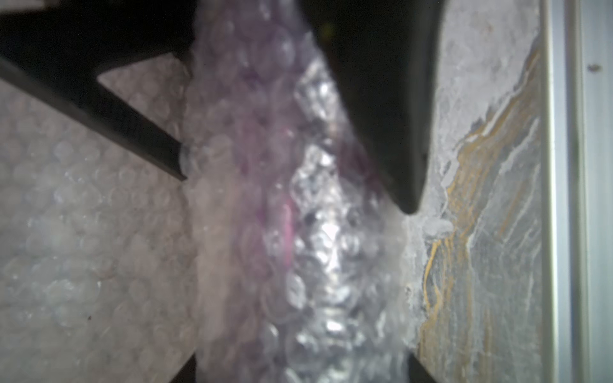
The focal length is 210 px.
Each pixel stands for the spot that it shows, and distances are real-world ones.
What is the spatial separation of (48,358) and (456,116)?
8.43 inches

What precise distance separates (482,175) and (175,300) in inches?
6.19

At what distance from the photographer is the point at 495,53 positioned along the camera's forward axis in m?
0.111

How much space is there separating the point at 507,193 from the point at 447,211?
33mm

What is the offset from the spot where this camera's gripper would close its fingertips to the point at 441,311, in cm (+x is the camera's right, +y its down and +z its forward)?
(6.7, 0.2, 0.8)

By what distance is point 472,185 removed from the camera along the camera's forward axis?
4.21 inches

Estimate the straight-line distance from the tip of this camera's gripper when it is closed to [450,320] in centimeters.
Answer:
7.2

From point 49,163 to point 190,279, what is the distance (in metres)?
0.079

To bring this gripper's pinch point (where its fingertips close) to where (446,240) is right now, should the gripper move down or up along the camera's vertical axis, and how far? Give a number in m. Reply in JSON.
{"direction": "up", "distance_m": 0.030}

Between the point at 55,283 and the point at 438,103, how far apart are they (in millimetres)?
194

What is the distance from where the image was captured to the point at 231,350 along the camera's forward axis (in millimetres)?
57

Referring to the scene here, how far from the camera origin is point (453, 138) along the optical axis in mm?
107

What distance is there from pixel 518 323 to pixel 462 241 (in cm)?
4.7

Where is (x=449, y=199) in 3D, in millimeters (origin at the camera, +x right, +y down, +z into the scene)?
(73, 2, 106)

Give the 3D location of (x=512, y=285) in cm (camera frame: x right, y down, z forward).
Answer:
(10.5, 4.2, 10.6)

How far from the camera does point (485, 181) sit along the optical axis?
10.8cm

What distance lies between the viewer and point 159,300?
0.313 feet

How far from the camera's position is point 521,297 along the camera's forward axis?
0.348ft

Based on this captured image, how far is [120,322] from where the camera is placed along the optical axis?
0.309ft

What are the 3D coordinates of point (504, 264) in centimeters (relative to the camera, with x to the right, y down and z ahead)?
(10.1, 3.2, 10.6)

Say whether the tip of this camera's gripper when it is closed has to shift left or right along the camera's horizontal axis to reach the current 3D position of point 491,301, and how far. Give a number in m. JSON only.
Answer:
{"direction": "right", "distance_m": 0.094}

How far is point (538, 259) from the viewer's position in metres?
0.108
